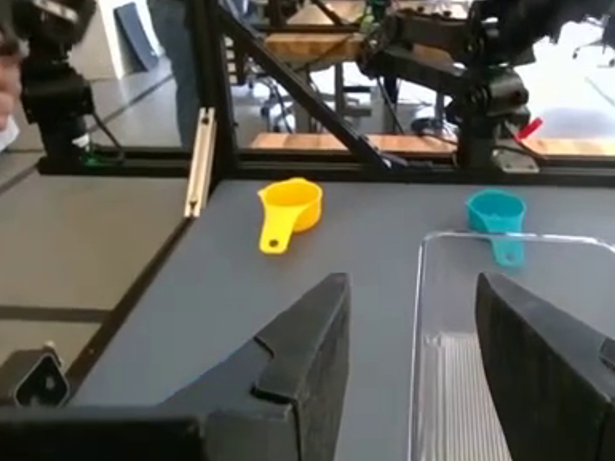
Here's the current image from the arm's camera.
Q: What depth does the camera see the surface at (138, 380) at?
A: roughly 464 mm
Q: Who's farther from the camera here, the surface at (242, 251) or the surface at (165, 364)?
A: the surface at (242, 251)
Q: Relative to the camera, is the surface at (139, 335) farther off than the surface at (234, 260)?
A: no
Q: Find the distance between the surface at (85, 311) and the surface at (234, 260).
A: roughly 1416 mm
Q: Looking at this photo, what's the depth of the surface at (222, 232)?
A: roughly 667 mm
Q: The surface at (222, 232) is how far from the surface at (139, 335)?
A: roughly 189 mm
